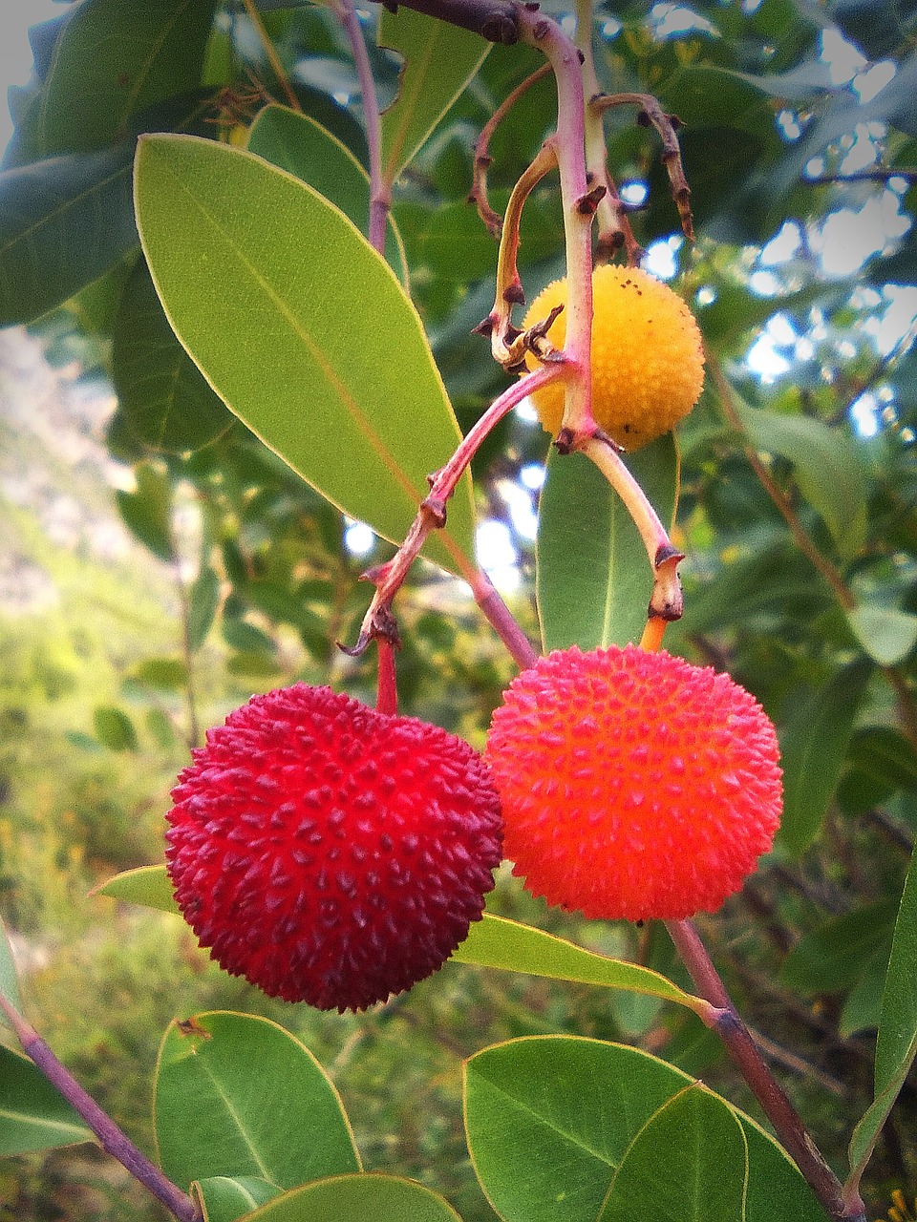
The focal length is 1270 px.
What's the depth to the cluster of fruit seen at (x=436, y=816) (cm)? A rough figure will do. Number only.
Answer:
8
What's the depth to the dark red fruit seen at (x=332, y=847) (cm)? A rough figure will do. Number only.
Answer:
8
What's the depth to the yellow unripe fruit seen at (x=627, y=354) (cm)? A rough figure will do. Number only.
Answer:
11
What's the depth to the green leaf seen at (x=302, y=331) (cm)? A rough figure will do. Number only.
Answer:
10
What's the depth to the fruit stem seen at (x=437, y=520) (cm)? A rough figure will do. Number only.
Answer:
8
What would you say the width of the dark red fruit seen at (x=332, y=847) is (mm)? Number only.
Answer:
22
